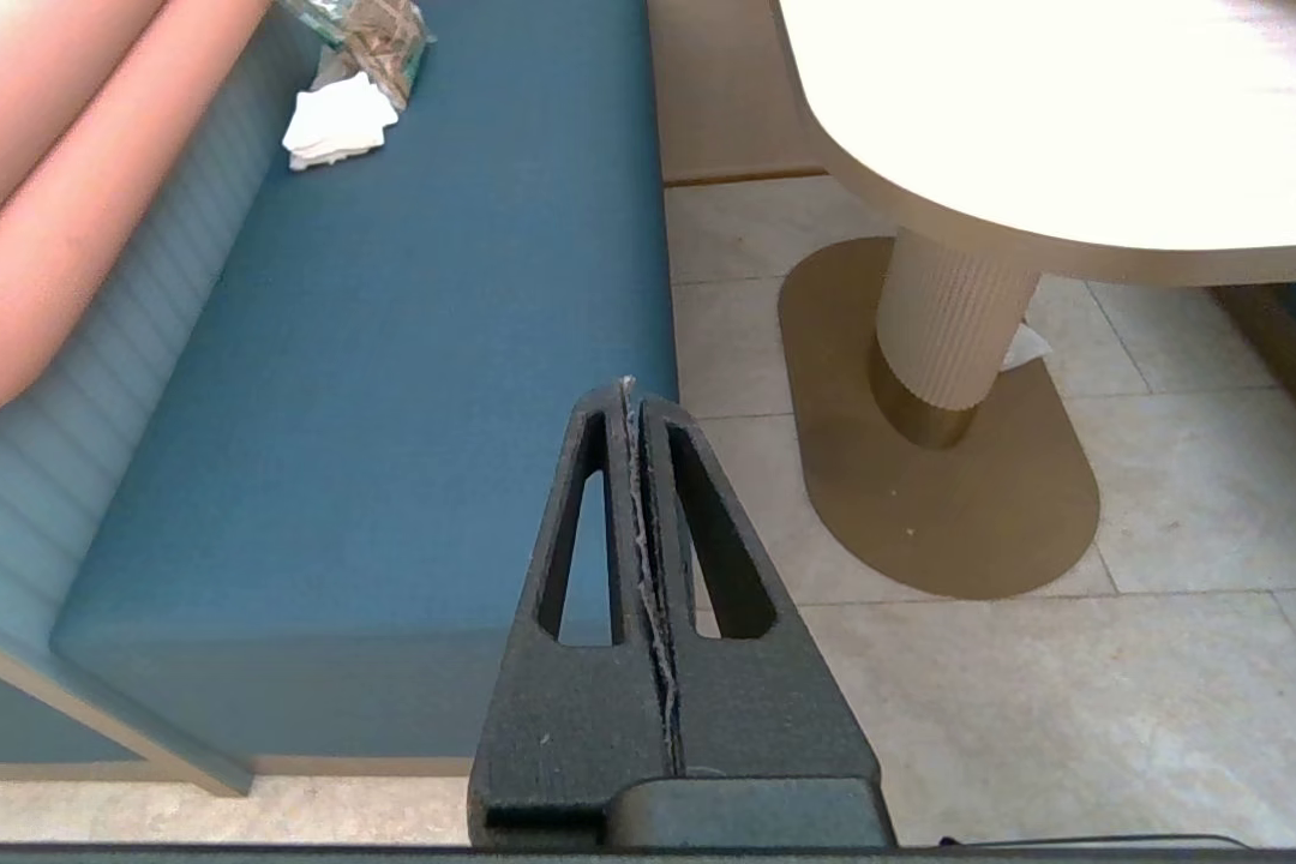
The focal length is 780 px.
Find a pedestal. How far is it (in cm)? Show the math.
Location: (951, 484)
Endpoints: (798, 439), (1059, 398)
Span in the image = √((1059 − 798)² + (439 − 398)²) = 264 px
Physical span ≈ 41.8 cm
Distance from the camera = focal length × physical span ÷ span in the image = 780 × 41.8 ÷ 264 = 123.5 cm
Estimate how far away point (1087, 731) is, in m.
0.945
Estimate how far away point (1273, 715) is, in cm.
93.0
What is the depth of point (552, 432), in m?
0.696
